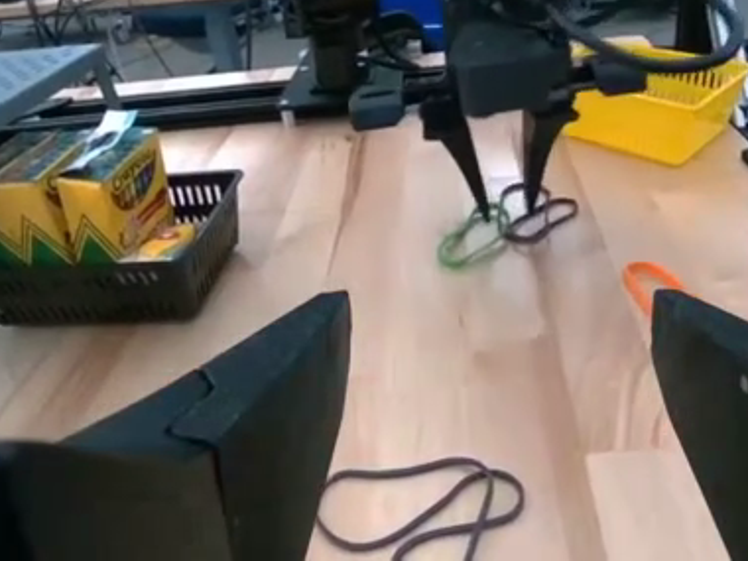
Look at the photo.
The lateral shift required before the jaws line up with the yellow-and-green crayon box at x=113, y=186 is 0.198 meters left.
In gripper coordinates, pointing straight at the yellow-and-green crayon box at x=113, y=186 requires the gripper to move down.
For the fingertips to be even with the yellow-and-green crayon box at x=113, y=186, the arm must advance 0.241 meters.
